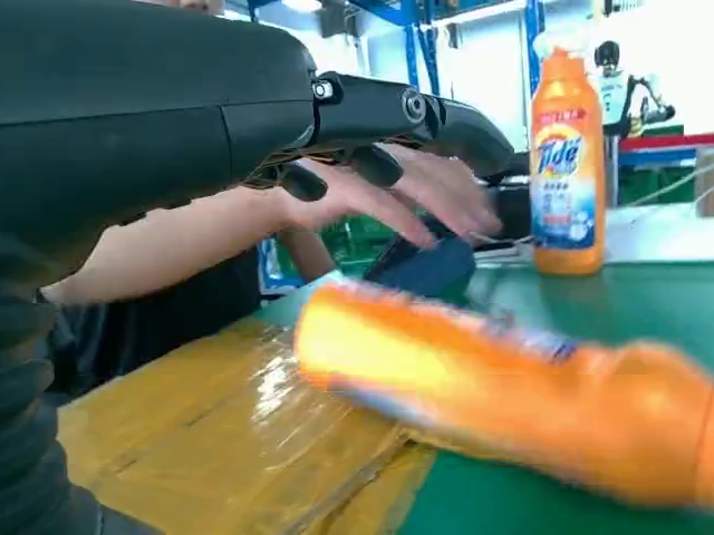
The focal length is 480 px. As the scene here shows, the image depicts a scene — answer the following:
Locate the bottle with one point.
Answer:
(568,401)

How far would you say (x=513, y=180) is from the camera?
0.857 metres

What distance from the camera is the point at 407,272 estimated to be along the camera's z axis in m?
0.576

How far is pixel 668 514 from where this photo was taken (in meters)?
0.206

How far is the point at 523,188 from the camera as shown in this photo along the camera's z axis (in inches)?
32.13

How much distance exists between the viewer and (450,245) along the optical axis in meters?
0.653

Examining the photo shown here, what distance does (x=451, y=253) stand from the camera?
655 mm
